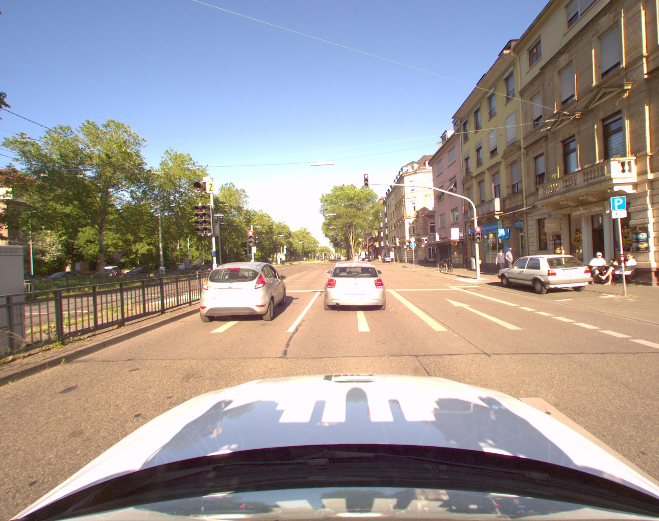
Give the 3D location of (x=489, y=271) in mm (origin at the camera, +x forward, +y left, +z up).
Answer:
(22926, -12331, -808)

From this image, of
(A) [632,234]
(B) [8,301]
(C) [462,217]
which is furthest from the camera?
(C) [462,217]

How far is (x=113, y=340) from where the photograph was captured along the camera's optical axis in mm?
5797

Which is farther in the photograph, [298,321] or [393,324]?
[298,321]

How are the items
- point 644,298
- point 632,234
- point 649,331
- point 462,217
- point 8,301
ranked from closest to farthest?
point 8,301
point 649,331
point 644,298
point 632,234
point 462,217

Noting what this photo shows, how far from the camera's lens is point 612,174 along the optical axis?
11.2 meters

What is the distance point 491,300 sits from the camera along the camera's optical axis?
10.1 m

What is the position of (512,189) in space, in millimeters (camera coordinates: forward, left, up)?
(20118, -12493, 4753)

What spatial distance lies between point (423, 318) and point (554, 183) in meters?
12.3

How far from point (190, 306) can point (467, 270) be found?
22417 millimetres

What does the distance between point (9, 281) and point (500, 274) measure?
51.9ft

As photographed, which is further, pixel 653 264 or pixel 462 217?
pixel 462 217

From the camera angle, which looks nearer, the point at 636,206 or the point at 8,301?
the point at 8,301

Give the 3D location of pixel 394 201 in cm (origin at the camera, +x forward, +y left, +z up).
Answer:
(6572, -1440, 1270)

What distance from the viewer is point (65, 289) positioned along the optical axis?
549cm

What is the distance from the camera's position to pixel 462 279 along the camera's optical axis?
1795 cm

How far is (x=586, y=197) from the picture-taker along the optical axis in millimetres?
12657

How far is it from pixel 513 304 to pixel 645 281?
21.5 ft

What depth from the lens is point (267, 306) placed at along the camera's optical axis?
7.35m

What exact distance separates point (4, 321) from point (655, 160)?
18.3 metres

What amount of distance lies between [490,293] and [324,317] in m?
7.70

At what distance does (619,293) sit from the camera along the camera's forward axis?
9712mm

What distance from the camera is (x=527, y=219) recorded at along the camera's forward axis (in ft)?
60.2
